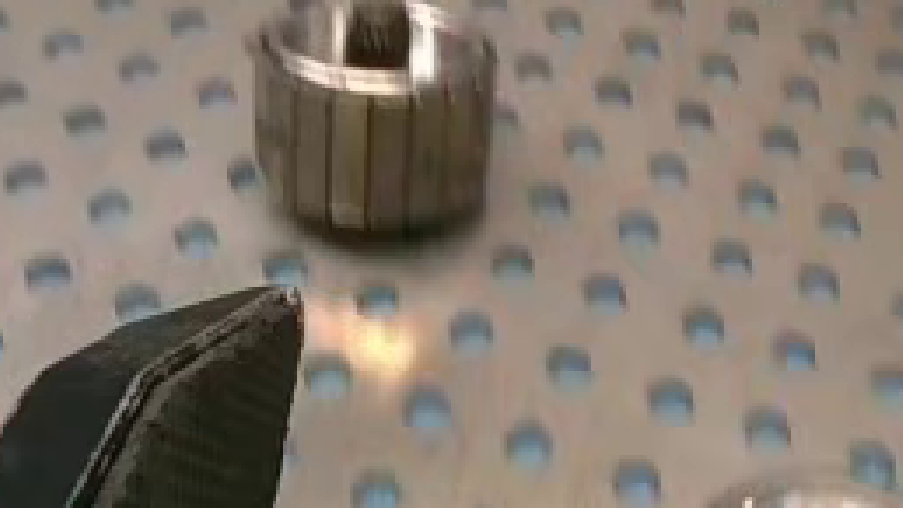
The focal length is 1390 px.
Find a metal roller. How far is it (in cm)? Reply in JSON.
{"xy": [376, 89], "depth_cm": 19.1}
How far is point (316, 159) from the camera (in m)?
0.197
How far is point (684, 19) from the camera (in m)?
0.261
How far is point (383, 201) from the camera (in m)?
0.201
